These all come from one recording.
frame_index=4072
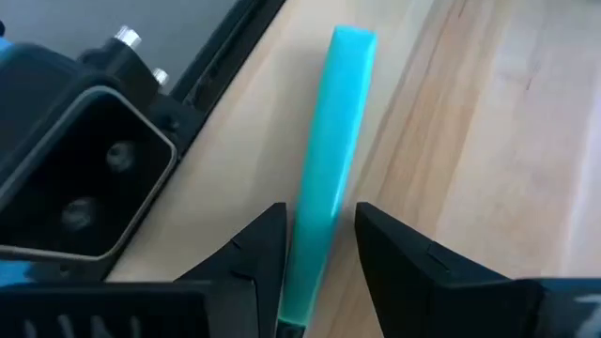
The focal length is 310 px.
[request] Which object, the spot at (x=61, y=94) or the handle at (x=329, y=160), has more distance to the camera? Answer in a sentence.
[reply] That's the handle at (x=329, y=160).
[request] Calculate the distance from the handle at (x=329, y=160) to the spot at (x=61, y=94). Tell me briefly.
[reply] Roughly 7.5 centimeters in a straight line.
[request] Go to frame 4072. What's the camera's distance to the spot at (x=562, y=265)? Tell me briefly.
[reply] Somewhere near 11.0 centimeters.
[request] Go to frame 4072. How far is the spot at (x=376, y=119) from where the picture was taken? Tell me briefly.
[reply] About 12.8 centimeters.
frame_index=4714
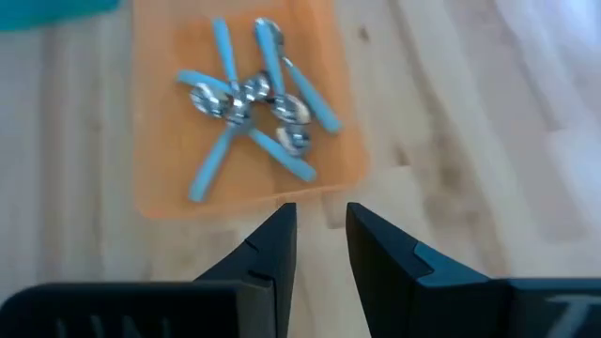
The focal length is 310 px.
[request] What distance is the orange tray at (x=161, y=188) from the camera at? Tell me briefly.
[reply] About 31.2 centimeters from the camera.
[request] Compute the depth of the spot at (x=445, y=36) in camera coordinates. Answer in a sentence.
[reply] The spot at (x=445, y=36) sits about 32.7 centimeters away.
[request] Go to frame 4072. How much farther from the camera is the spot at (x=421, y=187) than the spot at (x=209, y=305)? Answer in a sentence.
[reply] My estimate is 8.4 centimeters.
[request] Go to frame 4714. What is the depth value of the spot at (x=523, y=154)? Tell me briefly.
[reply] 28.7 centimeters, roughly.
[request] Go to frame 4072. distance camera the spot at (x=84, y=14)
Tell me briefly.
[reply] About 14.5 centimeters.
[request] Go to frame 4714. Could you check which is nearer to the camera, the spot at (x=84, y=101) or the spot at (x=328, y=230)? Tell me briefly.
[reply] Closer: the spot at (x=328, y=230)
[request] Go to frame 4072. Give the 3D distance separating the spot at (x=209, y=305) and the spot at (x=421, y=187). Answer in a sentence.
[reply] It's about 10.2 centimeters.
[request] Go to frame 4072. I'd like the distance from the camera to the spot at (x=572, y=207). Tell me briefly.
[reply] Looks like 11.6 centimeters.
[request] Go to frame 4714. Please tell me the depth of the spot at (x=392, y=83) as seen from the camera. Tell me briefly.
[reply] Close to 31.9 centimeters.
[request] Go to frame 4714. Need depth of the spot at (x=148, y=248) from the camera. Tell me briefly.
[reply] Approximately 29.7 centimeters.
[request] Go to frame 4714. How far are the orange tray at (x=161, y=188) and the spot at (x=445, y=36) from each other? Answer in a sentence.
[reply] The distance is about 34.1 centimeters.
